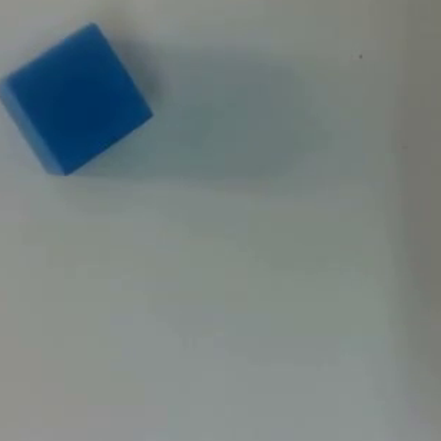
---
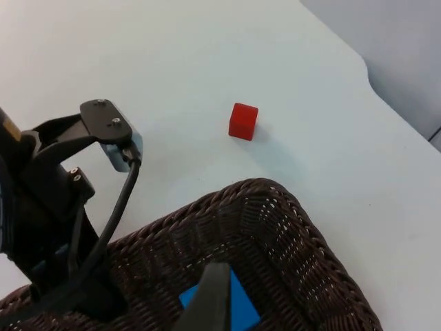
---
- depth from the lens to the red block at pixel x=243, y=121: 18.6 inches.
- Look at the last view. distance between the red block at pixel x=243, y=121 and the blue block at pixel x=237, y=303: 8.3 inches.
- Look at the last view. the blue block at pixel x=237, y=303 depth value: 13.5 inches.
